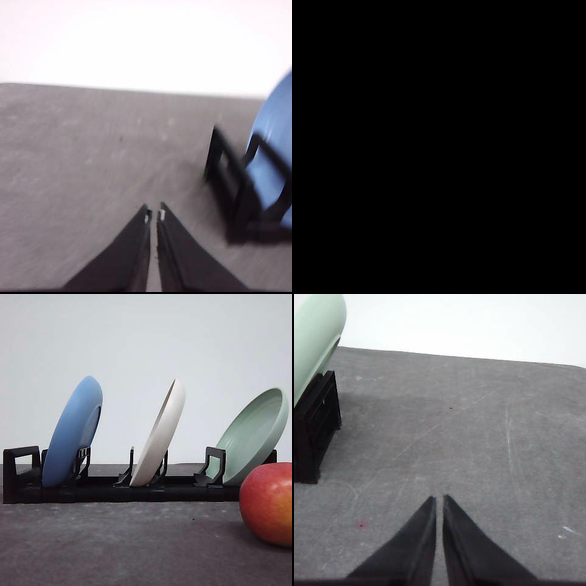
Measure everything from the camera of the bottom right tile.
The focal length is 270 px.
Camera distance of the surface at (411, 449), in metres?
It's roughly 0.347 metres from the lens.
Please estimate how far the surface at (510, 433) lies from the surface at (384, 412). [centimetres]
Close to 19.2 centimetres.
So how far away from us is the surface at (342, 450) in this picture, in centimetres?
Estimated at 33.5 centimetres.
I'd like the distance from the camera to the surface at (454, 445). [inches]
It's about 14.3 inches away.
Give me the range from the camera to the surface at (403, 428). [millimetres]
387 millimetres, roughly.
